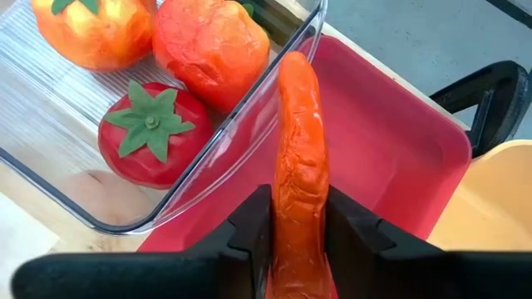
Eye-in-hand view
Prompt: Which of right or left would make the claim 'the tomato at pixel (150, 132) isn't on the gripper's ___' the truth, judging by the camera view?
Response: right

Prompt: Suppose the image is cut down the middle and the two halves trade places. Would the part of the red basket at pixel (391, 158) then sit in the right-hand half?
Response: no

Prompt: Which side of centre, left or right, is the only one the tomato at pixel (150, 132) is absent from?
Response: right

